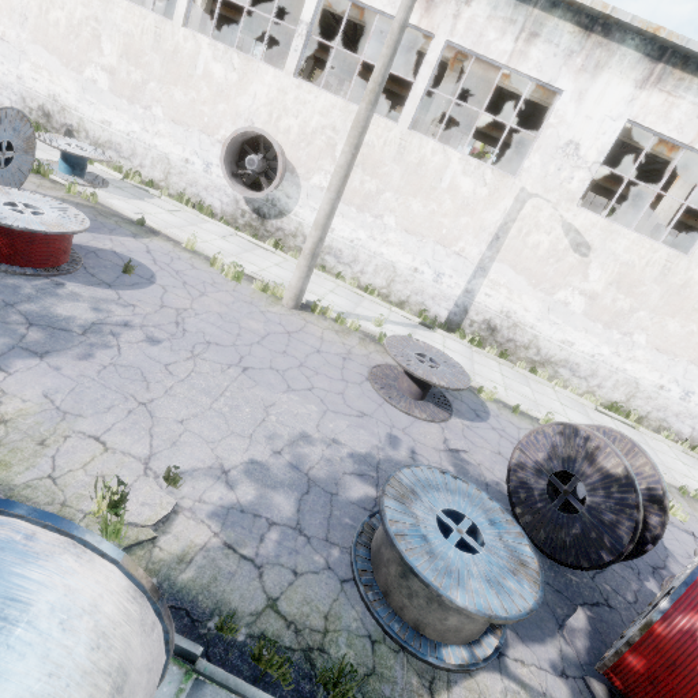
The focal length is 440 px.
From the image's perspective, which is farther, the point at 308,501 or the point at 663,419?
the point at 663,419

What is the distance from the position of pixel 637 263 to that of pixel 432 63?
876cm

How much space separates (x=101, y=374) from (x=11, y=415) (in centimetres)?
132

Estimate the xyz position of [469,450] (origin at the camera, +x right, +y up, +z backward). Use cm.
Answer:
(242, -200, -875)

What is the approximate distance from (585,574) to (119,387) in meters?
7.58

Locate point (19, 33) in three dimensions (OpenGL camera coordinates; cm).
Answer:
(-1167, 1123, -1522)

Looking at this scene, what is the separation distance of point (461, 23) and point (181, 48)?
905cm

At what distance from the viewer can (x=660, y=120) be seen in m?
11.8

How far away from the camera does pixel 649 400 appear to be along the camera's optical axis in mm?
14504

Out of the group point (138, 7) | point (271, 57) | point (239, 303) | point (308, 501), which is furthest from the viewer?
point (271, 57)

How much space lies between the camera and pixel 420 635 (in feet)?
15.9

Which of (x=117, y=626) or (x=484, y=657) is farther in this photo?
(x=484, y=657)

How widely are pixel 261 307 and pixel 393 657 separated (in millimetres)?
7869

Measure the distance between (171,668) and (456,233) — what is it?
13.2 metres

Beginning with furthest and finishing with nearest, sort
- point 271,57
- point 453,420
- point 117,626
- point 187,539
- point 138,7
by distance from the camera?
point 271,57, point 138,7, point 453,420, point 187,539, point 117,626

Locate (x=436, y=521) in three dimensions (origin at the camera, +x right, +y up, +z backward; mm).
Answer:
(1113, -2152, -5573)

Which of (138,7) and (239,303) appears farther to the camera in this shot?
(138,7)

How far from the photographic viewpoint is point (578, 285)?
543 inches

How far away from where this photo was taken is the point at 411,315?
48.3 feet

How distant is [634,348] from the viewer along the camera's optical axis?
1406 cm

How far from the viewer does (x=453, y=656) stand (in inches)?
188

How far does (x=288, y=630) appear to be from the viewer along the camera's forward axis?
4.38m

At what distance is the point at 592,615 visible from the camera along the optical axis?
618 centimetres
